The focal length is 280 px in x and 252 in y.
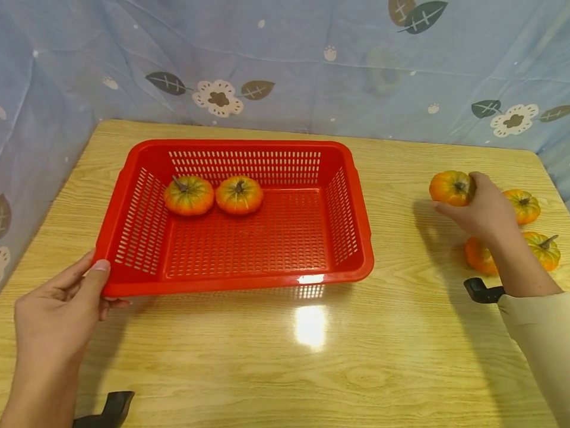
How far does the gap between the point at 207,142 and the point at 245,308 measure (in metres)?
0.296

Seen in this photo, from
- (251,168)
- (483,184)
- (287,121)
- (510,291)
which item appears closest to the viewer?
(510,291)

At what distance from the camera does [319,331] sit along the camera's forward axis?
0.410m

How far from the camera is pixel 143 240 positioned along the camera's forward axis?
16.92 inches

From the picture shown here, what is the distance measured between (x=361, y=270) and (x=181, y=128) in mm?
508

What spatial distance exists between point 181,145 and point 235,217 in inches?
6.07

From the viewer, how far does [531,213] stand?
0.463 meters

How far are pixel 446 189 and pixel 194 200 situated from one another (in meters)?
0.411

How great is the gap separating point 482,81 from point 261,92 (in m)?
0.412

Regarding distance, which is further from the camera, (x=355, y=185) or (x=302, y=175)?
(x=302, y=175)

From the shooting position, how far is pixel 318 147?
0.459 metres

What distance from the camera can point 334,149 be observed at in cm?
46.2

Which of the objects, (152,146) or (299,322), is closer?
(299,322)

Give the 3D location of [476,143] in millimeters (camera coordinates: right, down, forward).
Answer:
(450, -184, 606)

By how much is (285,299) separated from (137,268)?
0.214 m

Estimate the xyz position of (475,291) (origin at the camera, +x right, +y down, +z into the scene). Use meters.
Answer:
(0.274, 0.124, 0.371)

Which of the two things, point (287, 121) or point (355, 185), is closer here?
point (355, 185)

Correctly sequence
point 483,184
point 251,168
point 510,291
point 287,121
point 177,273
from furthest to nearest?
1. point 287,121
2. point 251,168
3. point 177,273
4. point 483,184
5. point 510,291

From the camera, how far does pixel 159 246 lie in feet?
1.525

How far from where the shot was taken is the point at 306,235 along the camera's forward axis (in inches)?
19.25

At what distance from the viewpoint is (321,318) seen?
418 mm

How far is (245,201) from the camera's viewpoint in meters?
0.467

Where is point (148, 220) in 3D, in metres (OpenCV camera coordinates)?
(-0.205, 0.010, 0.448)
